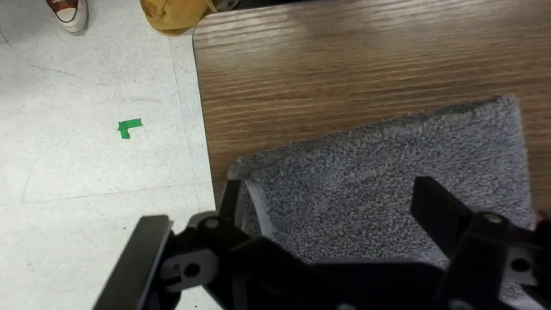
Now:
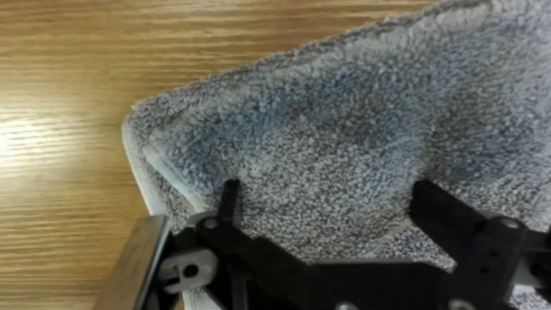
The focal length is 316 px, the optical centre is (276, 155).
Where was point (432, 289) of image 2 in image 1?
on the gripper
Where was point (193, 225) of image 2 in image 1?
on the gripper
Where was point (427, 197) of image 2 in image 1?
on the gripper
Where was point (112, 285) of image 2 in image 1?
on the gripper
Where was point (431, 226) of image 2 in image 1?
on the gripper
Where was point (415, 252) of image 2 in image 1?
out of view
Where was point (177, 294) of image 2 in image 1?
on the gripper
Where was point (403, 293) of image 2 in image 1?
on the gripper
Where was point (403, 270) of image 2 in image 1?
on the gripper
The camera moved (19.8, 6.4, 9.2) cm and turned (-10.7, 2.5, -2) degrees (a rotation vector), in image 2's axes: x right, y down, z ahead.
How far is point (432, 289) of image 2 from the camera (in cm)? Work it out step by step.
In image 1: it moves with the camera, so can't triangulate
Estimated depth ≈ 8.4 cm
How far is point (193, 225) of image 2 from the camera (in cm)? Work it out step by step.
In image 1: it moves with the camera, so can't triangulate
Estimated depth ≈ 11.5 cm
